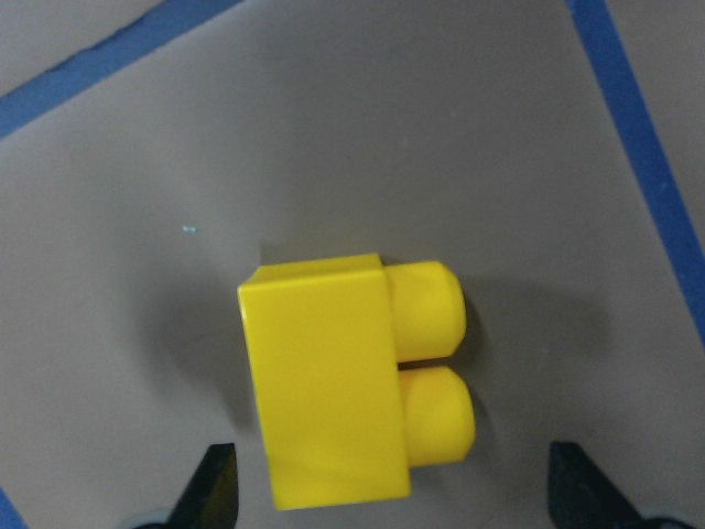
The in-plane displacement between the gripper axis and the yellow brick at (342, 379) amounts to 16 millimetres to the left and 31 millimetres up.
